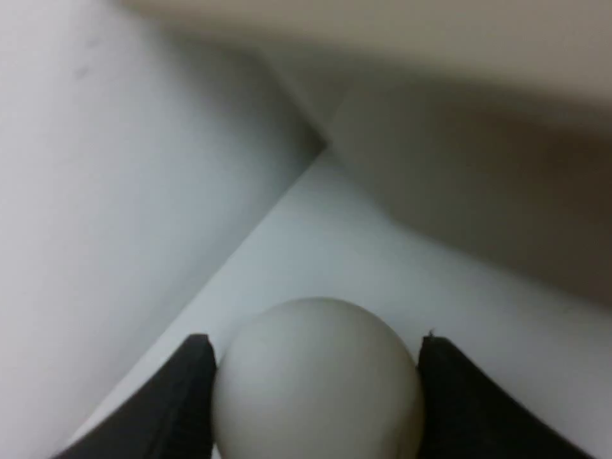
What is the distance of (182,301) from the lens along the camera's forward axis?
6.93 inches

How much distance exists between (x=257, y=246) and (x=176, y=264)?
1.06 inches

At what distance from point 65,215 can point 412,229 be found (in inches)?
3.47

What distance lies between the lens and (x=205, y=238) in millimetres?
176

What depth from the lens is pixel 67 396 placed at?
0.16 m

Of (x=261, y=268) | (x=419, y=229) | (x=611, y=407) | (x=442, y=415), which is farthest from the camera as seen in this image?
(x=261, y=268)

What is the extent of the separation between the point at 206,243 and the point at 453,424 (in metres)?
0.10

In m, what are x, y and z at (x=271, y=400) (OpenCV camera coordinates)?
(-0.006, 0.031, 0.104)

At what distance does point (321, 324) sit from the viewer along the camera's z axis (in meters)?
0.11

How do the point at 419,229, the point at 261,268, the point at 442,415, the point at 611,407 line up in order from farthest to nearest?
1. the point at 261,268
2. the point at 419,229
3. the point at 611,407
4. the point at 442,415

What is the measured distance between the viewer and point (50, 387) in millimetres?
151

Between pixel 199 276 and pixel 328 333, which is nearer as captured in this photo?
pixel 328 333

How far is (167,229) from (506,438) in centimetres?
11.1

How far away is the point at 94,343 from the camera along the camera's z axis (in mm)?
157

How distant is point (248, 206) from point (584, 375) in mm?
107

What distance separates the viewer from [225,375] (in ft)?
0.36

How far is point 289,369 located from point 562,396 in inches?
2.57

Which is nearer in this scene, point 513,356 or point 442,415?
point 442,415

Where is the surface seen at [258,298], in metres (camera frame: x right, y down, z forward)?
(-0.014, 0.020, 0.170)

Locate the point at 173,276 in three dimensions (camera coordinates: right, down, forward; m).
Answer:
(-0.039, 0.014, 0.171)

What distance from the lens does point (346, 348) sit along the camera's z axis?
4.32 inches

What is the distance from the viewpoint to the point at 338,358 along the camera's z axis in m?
0.11

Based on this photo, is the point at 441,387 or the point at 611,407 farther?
the point at 611,407
